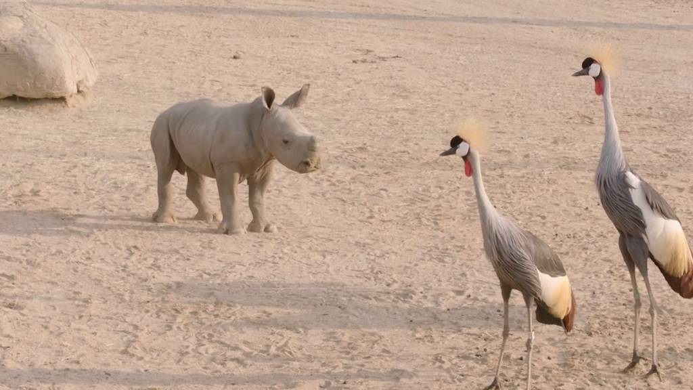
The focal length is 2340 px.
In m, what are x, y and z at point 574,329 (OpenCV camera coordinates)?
(1.38, 0.81, 14.16)

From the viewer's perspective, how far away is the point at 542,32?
32.7 metres

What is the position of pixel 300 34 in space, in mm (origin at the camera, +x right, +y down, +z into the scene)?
(-619, -2138, 31312)

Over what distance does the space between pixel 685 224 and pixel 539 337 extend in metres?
4.25

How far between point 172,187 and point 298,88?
24.6 feet

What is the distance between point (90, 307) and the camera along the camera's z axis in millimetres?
14297

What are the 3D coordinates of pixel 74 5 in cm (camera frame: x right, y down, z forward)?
(-383, -267, 3300)

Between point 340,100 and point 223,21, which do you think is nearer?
point 340,100

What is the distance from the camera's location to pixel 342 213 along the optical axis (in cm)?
1817

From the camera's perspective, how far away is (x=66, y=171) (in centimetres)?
1939

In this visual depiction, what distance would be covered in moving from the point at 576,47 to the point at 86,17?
6.61 meters

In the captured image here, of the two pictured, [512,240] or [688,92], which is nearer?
[512,240]

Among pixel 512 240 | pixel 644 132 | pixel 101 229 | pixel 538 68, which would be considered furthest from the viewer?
pixel 538 68

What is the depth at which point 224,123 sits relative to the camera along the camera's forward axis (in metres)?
17.0

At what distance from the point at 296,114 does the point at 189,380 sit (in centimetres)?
1134

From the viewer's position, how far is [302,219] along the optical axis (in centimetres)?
1789

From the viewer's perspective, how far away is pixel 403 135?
74.4 ft

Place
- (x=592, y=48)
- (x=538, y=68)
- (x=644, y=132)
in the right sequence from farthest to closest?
1. (x=538, y=68)
2. (x=644, y=132)
3. (x=592, y=48)

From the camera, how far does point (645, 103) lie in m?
25.7

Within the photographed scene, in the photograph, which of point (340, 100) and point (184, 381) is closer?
point (184, 381)

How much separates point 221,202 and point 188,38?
44.5 feet

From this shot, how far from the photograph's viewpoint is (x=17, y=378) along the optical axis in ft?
40.7

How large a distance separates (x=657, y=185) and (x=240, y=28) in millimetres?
12787
